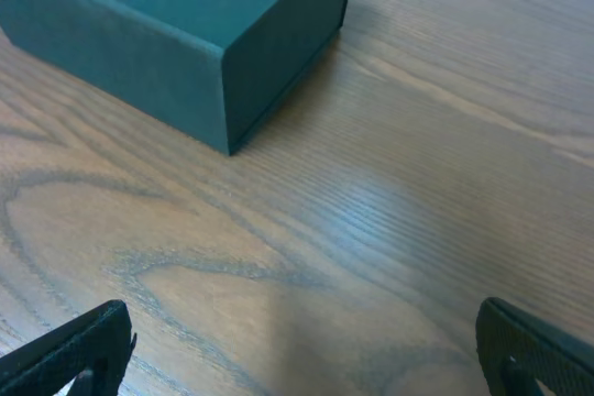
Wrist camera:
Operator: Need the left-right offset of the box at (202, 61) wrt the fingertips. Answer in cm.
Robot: 4.9 to the left
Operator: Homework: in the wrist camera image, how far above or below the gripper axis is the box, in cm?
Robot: 5.9 up
